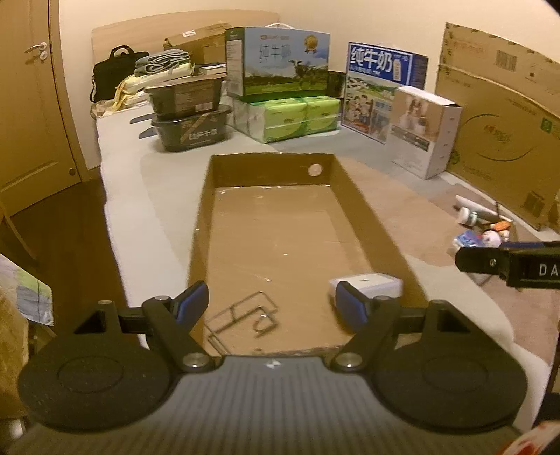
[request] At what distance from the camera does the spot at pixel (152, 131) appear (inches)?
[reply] 28.2 inches or so.
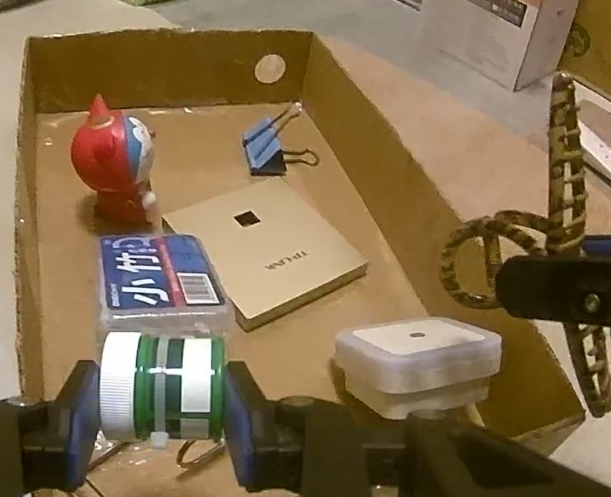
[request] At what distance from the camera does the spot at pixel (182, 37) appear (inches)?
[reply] 16.0 inches or so.
